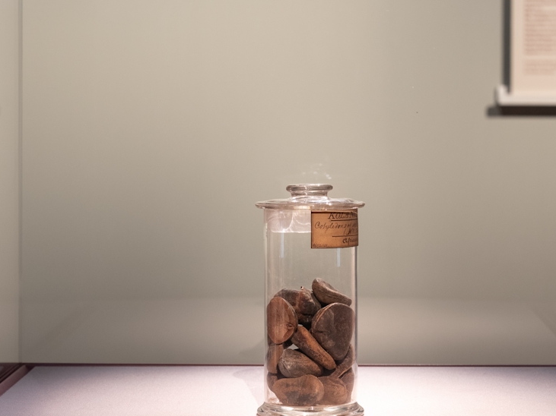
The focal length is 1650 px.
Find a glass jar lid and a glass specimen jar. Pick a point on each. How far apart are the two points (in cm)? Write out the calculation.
Glass jar lid: at (311, 199), depth ≈ 144.0 cm
Glass specimen jar: at (311, 306), depth ≈ 138.4 cm
Gap across the image ≈ 9.4 cm
Depth gap = 144.0 - 138.4 = 5.6 cm
Distance = √(gap across the image² + depth gap²) = √(9.4² + 5.6²) = 10.9 cm
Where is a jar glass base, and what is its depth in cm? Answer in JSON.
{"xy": [310, 412], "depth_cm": 139.1}
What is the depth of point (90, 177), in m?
1.648
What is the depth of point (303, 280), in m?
1.419
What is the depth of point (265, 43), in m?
1.615
